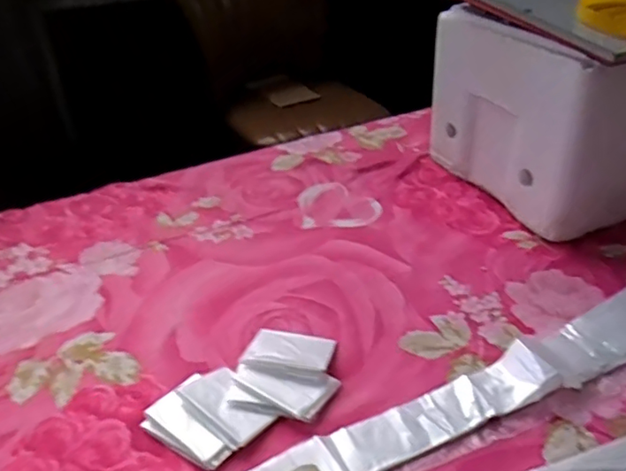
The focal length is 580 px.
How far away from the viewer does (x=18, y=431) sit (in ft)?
1.749

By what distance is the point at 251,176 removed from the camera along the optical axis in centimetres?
89.8

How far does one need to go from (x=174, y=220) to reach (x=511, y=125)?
0.462m

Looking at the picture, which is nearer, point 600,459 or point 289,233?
point 600,459

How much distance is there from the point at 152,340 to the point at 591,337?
456mm

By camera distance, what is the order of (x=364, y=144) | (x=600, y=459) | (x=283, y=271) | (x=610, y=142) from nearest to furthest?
(x=600, y=459), (x=283, y=271), (x=610, y=142), (x=364, y=144)

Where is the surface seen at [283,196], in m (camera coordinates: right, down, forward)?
(-0.043, -0.057, 0.852)

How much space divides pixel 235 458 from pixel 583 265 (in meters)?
0.458

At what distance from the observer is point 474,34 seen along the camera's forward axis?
732 mm

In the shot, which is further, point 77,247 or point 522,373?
point 77,247

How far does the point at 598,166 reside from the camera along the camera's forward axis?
826 mm

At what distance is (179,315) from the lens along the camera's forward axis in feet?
2.157

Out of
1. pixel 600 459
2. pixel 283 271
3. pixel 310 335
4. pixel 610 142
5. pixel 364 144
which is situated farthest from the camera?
pixel 364 144

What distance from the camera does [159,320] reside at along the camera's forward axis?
0.652 m

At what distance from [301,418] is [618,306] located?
361mm

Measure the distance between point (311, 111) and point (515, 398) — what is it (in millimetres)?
1116

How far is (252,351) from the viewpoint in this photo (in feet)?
1.911

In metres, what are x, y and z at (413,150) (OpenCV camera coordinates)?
(0.163, -0.137, 0.950)

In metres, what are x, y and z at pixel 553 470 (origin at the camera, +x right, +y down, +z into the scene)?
(0.197, 0.192, 0.479)

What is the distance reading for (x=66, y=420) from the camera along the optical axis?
54.3 centimetres

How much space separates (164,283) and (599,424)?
0.482 metres

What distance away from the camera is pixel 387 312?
2.108 ft
